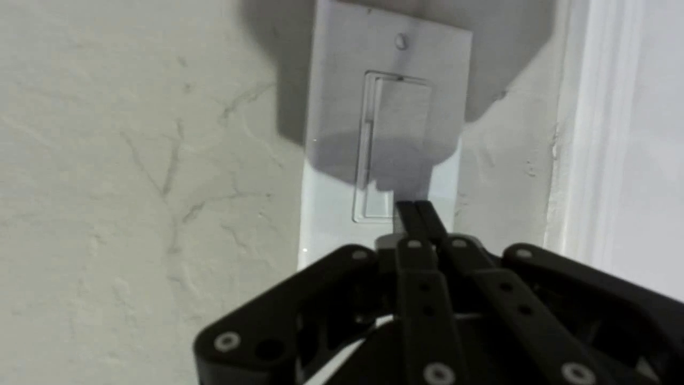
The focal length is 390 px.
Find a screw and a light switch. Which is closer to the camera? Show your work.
Screw: at (226, 341), depth ≈ 8.6 cm
Light switch: at (397, 95), depth ≈ 18.1 cm
Compare the depths: 8.6 < 18.1
Answer: screw
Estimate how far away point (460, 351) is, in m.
0.07
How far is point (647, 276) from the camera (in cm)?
26.5
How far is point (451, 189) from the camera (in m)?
0.20
